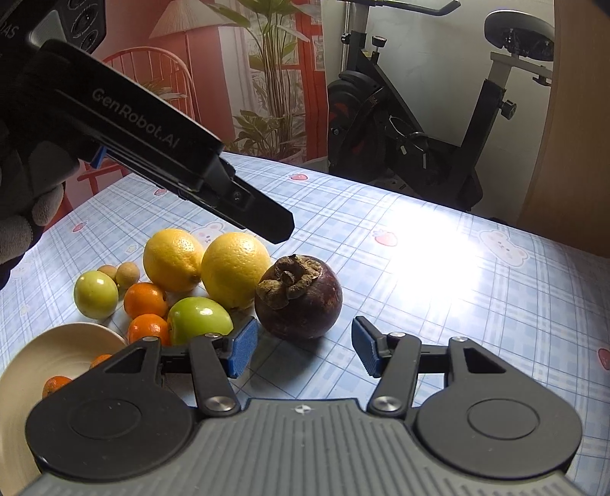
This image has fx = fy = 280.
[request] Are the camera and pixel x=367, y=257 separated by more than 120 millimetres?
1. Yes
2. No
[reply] 1
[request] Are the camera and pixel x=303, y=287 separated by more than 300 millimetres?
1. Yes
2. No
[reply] 2
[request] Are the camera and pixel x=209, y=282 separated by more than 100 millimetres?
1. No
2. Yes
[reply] 2
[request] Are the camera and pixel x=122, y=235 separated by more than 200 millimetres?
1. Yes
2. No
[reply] 1
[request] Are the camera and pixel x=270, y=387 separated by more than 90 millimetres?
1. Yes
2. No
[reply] 1
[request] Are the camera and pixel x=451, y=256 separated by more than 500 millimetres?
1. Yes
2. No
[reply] 2
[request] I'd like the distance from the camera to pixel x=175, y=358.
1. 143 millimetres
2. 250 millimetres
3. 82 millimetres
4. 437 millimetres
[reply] 3
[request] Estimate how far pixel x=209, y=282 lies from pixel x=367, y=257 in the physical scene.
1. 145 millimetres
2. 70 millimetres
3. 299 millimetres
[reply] 1
